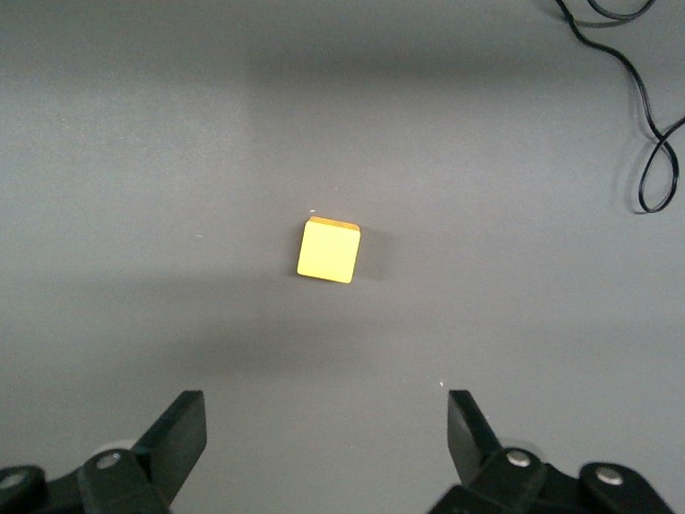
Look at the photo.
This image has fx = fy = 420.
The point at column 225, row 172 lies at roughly 16.1 in from the camera.
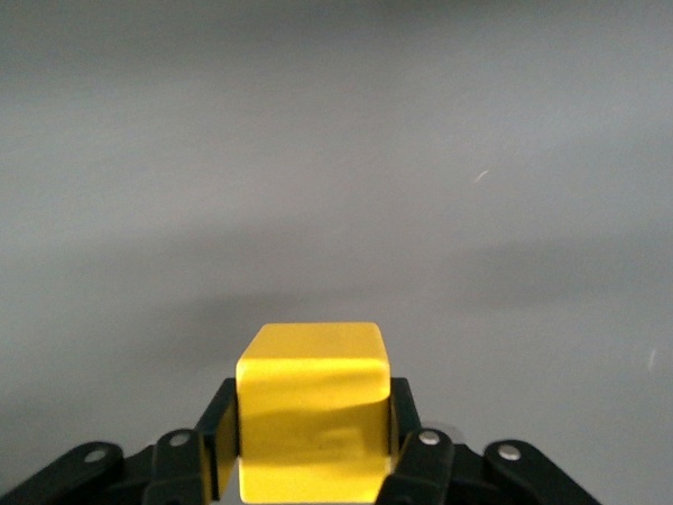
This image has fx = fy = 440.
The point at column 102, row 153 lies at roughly 13.3 in from the camera.
